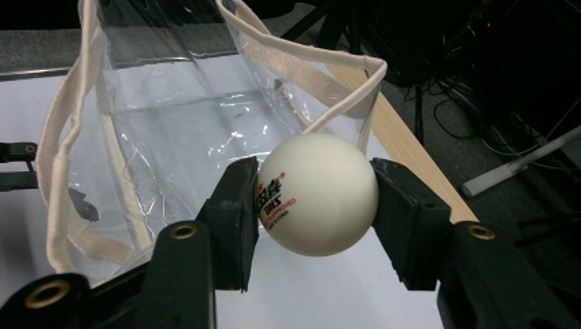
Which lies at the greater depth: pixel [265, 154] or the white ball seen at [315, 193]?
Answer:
pixel [265, 154]
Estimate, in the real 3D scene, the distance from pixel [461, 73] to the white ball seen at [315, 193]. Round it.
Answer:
203 cm
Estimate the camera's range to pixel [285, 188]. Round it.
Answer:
9 cm
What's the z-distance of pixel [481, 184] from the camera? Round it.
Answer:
134 cm
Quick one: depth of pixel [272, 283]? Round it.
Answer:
31 cm
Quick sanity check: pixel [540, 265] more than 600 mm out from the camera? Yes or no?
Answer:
yes
